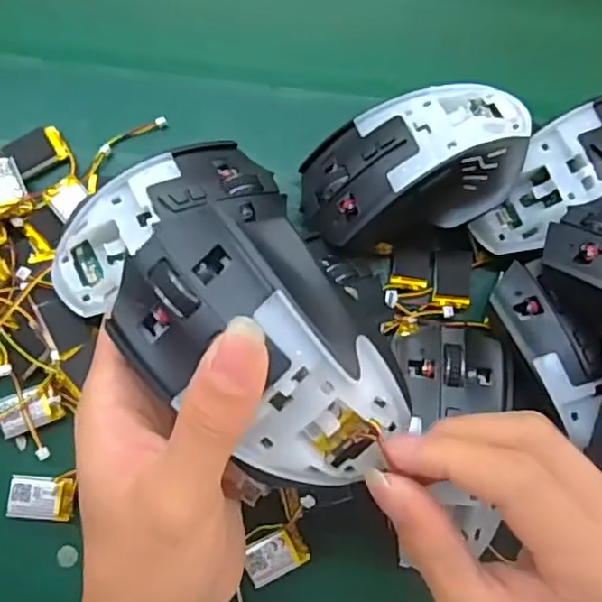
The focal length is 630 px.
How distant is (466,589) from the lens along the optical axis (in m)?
0.21

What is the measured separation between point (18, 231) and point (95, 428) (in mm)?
169

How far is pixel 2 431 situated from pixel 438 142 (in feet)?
0.85

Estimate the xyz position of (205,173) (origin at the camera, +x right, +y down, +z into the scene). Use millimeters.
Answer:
(-46, -61, 309)

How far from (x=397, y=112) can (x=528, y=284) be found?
4.19 inches

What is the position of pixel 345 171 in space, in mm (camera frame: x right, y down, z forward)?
(22, -63, 309)

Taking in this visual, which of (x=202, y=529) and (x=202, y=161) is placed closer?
(x=202, y=529)

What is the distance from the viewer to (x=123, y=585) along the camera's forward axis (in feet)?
0.65

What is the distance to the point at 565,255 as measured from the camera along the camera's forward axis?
289 millimetres

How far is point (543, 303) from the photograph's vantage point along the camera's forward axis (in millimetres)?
307

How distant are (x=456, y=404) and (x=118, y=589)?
16.2cm

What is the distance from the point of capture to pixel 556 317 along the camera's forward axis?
0.992ft

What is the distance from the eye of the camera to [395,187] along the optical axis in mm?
294

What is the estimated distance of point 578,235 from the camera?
0.29 m

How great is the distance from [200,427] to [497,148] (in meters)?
0.20

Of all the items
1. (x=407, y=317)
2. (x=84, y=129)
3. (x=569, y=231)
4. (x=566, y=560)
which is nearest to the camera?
(x=566, y=560)

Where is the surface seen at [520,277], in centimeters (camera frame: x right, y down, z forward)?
(11.0, -1.1, 31.7)

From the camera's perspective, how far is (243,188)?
0.31 metres

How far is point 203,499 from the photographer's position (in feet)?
0.63

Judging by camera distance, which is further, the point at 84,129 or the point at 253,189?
the point at 84,129

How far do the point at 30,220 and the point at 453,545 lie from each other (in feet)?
0.87

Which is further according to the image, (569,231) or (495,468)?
(569,231)

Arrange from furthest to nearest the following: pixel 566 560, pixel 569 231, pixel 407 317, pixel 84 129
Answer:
pixel 84 129, pixel 407 317, pixel 569 231, pixel 566 560
